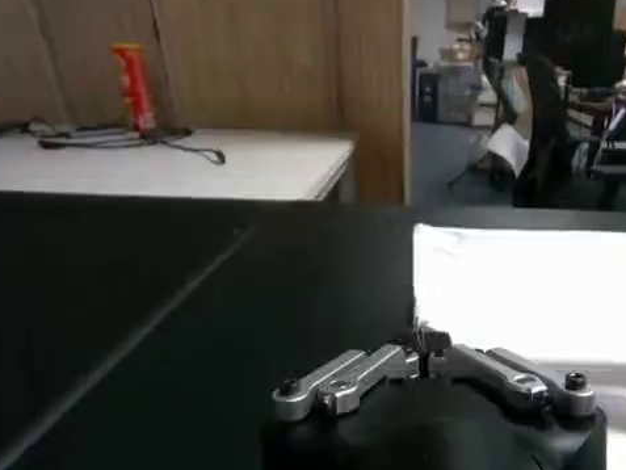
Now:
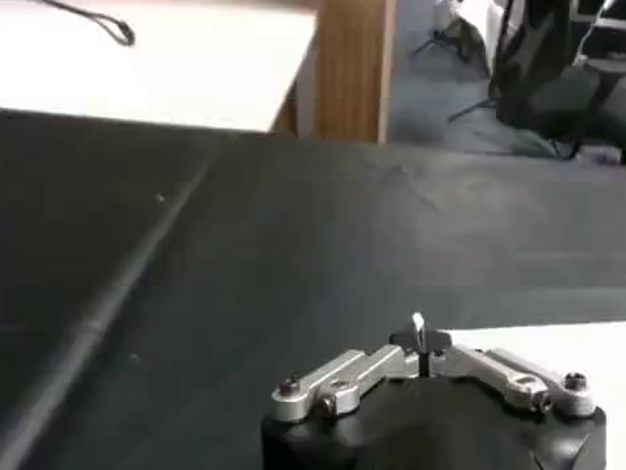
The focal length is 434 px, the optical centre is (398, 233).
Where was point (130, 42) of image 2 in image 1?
[222, 163]
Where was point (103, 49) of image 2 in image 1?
[200, 167]
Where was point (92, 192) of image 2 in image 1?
[193, 229]
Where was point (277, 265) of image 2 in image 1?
[305, 258]
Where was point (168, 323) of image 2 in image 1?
[235, 281]
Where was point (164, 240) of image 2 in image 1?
[236, 248]
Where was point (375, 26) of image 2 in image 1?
[398, 146]
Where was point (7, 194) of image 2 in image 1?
[144, 231]
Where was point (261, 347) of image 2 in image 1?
[290, 290]
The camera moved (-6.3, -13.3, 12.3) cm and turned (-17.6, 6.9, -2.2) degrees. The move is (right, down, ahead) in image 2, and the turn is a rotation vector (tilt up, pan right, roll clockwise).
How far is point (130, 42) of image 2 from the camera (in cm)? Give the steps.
Match in image 1: (222, 163)
Lens distortion: small
With the camera's turn undone = (222, 163) rotated by (17.6, -6.9, 2.2) degrees = (139, -5)
Parallax in y = -5 - 42 = -47 px
Pixels from centre = -5 - 233 = -238 px
Depth = (focal length * move down - pixels from centre * move ahead) / parallax = (434 * (-13.3) - (-238) * 12.3) / (-47) = (-5772.2 - (-2927.4)) / (-47) = -2844.8 / (-47) = 60.5 cm
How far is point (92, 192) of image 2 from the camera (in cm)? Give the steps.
Match in image 1: (193, 229)
Lens distortion: small
With the camera's turn undone = (193, 229) rotated by (17.6, -6.9, 2.2) degrees = (113, 75)
Parallax in y = 75 - 192 = -117 px
Pixels from centre = 75 - 233 = -158 px
Depth = (focal length * move down - pixels from centre * move ahead) / parallax = (434 * (-13.3) - (-158) * 12.3) / (-117) = (-5772.2 - (-1943.4)) / (-117) = -3828.8 / (-117) = 32.7 cm
